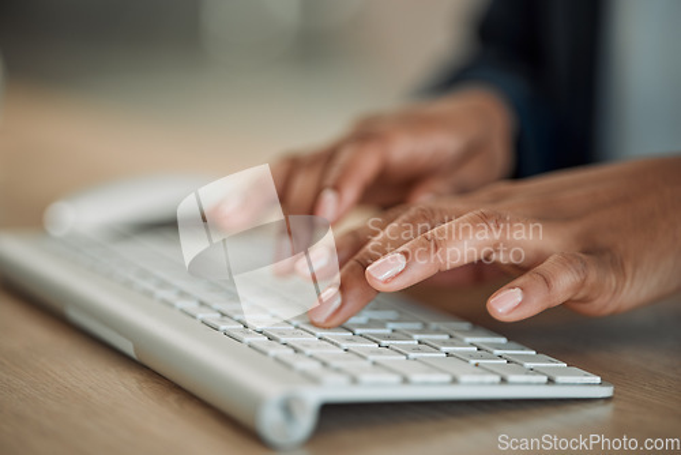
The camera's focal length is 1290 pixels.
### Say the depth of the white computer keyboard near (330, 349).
Depth: 33.4 cm.

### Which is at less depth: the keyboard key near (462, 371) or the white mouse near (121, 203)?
The keyboard key is closer to the camera.

